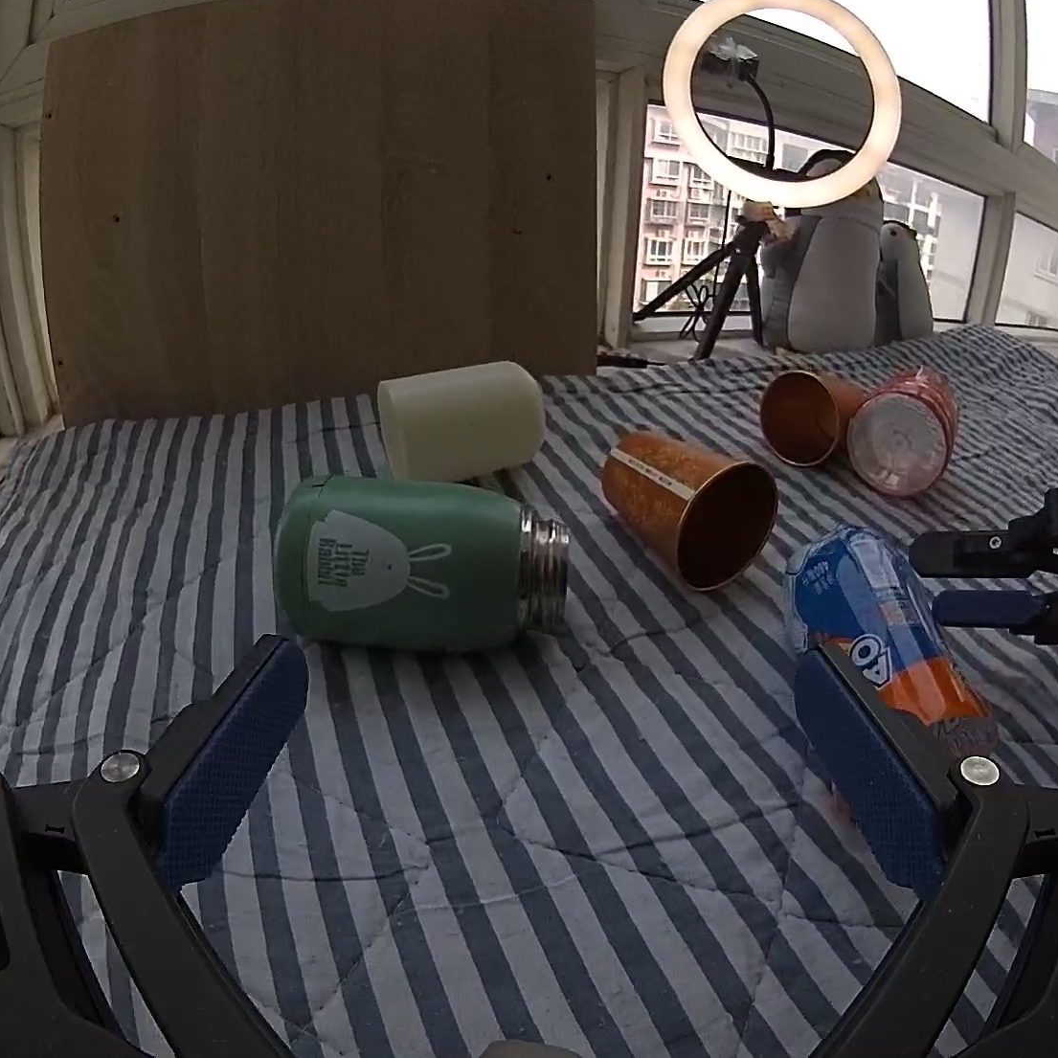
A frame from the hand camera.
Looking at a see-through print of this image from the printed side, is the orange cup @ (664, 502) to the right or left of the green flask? right
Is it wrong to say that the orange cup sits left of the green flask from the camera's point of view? yes
